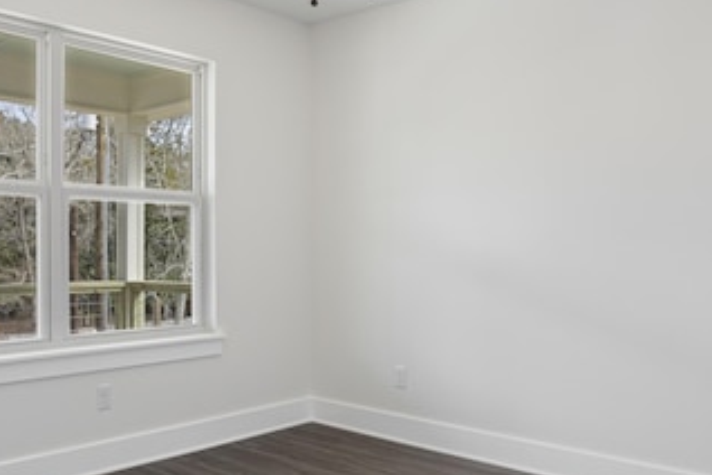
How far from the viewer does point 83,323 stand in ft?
12.0

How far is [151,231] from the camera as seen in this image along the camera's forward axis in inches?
158

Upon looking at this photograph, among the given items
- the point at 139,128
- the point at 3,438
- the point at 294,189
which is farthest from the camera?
the point at 294,189

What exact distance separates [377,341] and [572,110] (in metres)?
1.74

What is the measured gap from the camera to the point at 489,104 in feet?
13.2

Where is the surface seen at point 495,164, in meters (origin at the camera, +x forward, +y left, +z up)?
(4.00, -0.74, 0.39)

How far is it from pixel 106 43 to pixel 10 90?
1.97 ft

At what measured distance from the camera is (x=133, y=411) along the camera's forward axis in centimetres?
374

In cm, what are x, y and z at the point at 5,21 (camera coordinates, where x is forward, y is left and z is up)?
(334, 168, 103)

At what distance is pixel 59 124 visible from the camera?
138 inches

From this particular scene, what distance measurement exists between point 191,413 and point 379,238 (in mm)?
1530

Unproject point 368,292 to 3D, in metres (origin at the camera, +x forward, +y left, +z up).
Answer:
(4.52, -0.06, -0.34)

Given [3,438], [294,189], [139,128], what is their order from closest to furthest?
[3,438] < [139,128] < [294,189]

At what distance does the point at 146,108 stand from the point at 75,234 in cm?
88

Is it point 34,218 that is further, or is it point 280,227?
point 280,227

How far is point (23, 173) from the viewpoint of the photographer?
11.2 ft

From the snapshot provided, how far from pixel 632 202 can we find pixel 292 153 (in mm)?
2113

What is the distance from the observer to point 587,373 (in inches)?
143

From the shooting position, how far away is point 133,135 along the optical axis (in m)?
3.96

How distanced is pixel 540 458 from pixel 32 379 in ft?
8.39

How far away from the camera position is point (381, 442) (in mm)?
4295

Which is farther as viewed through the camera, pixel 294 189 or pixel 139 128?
pixel 294 189

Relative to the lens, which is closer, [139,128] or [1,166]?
[1,166]
